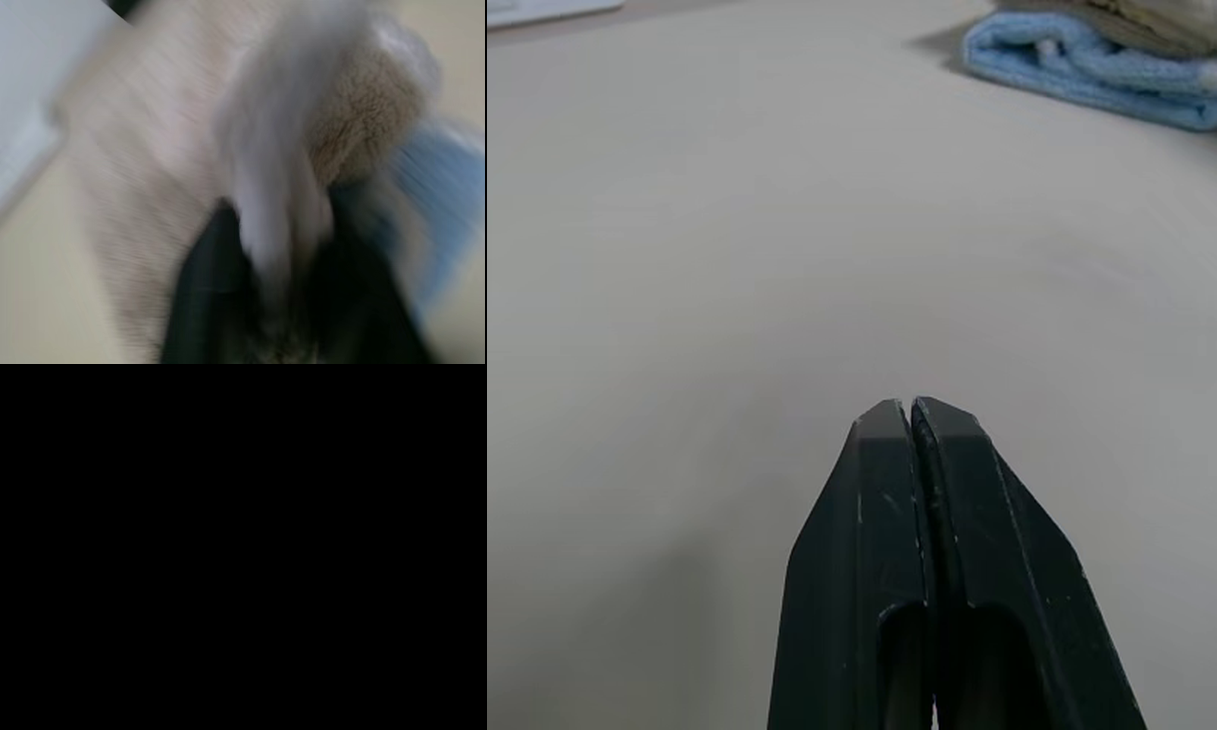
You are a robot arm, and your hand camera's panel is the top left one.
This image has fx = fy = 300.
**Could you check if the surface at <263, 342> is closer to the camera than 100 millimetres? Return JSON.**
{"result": true}

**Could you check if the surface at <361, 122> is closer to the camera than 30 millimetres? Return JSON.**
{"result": false}

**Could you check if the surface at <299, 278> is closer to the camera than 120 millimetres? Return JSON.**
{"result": true}

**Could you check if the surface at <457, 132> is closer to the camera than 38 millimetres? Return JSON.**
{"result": false}

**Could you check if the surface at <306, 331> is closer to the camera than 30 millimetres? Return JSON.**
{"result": false}

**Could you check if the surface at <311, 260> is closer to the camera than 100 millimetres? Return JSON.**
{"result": true}

